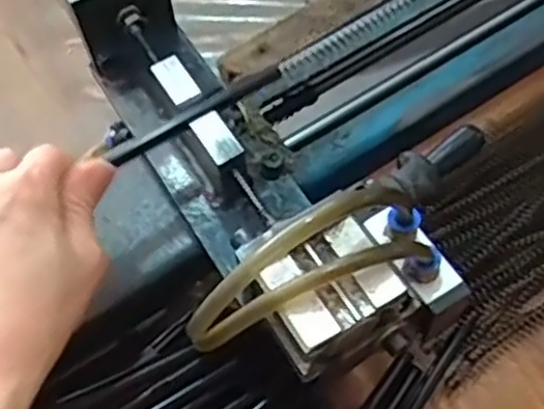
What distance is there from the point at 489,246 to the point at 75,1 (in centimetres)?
28.6

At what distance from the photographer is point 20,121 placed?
20.81 inches

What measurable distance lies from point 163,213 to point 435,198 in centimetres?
14.8

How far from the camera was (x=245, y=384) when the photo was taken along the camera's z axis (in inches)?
15.72

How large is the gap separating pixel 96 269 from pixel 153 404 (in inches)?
4.63

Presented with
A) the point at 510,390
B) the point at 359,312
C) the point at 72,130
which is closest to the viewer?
the point at 359,312

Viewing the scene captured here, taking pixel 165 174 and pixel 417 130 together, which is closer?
pixel 165 174

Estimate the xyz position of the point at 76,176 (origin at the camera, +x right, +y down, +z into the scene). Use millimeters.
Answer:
(-91, -13, 328)

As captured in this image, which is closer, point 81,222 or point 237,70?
point 81,222

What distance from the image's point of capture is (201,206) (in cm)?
38.3

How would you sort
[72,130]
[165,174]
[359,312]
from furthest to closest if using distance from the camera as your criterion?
[72,130] > [165,174] > [359,312]

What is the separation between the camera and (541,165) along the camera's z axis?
0.479 meters

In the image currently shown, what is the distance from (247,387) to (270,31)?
27.0cm

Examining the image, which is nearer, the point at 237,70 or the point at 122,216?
the point at 122,216

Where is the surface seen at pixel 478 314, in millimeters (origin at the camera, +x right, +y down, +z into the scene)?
(127, 67, 442)

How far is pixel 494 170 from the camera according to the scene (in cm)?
47.9

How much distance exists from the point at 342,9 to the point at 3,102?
0.267 metres

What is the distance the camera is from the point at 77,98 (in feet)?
1.744

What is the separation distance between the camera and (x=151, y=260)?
0.390 metres

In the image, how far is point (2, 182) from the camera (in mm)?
294

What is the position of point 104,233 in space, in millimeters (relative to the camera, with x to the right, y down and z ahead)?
(-95, 16, 401)

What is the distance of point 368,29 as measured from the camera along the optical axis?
1.474 feet

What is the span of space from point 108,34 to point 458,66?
21.4 cm
